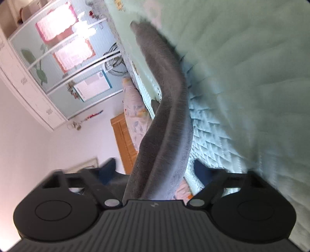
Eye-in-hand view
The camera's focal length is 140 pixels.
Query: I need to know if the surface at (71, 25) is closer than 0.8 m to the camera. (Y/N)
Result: N
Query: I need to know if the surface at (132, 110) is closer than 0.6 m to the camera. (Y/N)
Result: N
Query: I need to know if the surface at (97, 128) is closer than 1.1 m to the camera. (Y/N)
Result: N
